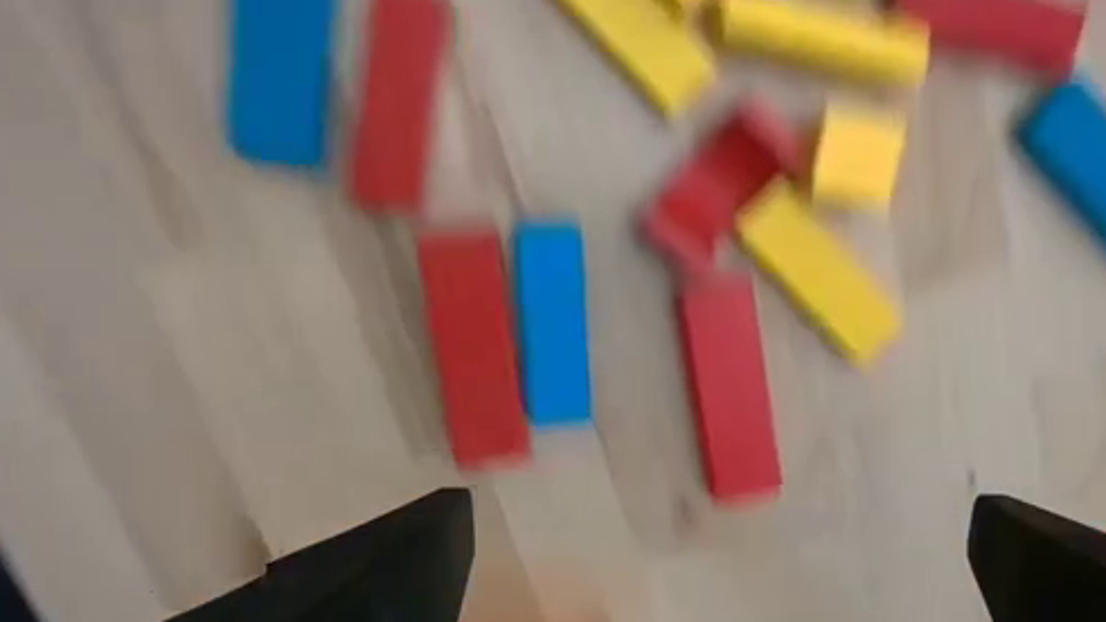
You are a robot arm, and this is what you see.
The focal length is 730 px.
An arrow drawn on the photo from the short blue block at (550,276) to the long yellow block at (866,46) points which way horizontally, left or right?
right
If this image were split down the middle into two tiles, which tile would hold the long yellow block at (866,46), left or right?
right
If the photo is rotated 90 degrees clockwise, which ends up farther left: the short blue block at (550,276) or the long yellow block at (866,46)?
the short blue block
